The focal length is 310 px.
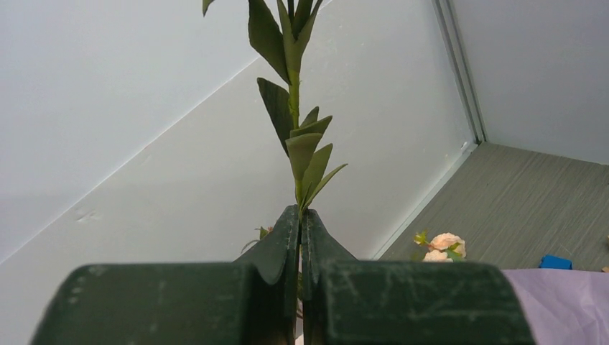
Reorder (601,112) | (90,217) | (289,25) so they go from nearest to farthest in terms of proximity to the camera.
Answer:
(289,25) → (90,217) → (601,112)

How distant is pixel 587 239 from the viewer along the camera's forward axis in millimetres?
601

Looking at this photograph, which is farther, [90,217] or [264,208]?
[264,208]

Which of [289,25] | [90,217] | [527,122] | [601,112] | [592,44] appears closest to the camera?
[289,25]

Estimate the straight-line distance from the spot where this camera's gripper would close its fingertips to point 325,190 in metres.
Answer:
0.56

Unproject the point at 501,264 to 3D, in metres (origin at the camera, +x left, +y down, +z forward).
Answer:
(-0.417, 0.194, 0.650)

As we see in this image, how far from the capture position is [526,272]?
23.74 inches

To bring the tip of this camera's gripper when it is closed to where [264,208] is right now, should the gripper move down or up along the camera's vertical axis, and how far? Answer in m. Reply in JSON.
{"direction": "down", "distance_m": 0.055}

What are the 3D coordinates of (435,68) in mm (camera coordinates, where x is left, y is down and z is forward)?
(-335, -267, 787)

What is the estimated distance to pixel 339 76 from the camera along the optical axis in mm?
650

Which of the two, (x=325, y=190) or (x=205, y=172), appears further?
(x=325, y=190)

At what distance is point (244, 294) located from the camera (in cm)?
3.5

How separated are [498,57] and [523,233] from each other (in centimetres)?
40.8

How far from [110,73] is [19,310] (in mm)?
386

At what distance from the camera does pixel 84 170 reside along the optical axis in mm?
469

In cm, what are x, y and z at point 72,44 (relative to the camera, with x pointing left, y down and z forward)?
(32.2, -17.9, 42.5)

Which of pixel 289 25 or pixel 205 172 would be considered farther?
pixel 205 172

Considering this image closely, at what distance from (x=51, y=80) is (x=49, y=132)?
72mm

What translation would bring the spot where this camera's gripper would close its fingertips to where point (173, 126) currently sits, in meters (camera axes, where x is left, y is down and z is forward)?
(0.216, -0.096, 0.368)

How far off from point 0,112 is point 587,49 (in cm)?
97.1

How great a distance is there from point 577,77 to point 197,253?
0.84 meters

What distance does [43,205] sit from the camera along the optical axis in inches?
17.87

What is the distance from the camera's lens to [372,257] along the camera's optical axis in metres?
0.84

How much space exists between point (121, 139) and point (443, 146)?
2.599ft

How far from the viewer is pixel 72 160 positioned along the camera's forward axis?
0.46m

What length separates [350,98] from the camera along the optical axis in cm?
68.0

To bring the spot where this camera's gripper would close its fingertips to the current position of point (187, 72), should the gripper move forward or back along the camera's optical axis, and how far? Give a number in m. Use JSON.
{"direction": "forward", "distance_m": 0.358}
